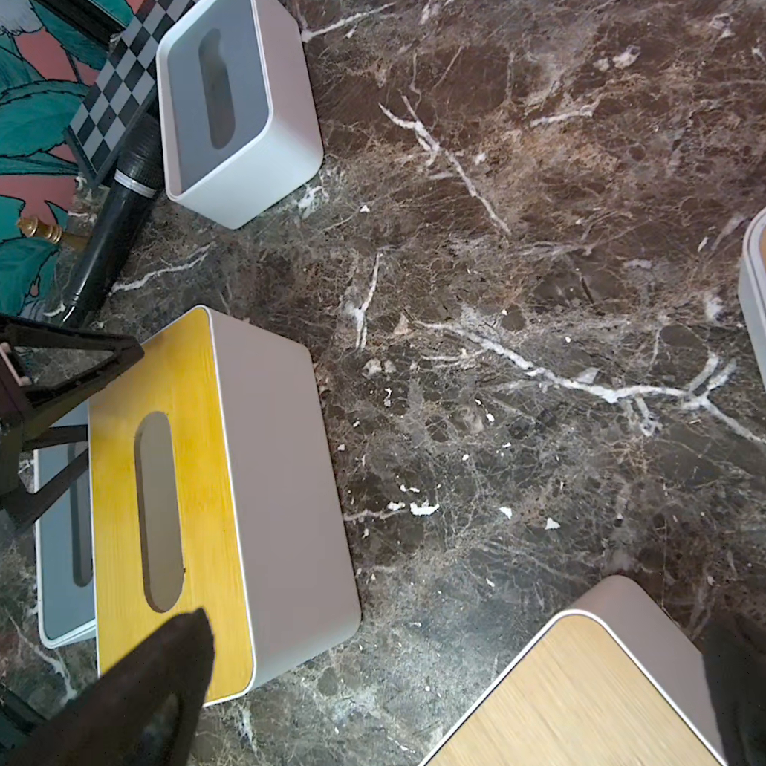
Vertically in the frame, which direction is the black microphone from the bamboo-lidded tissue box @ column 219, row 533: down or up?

Up.

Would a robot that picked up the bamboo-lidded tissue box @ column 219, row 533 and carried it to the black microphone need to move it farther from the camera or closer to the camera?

Farther.

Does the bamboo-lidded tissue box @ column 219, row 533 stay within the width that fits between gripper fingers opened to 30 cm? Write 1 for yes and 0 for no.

1

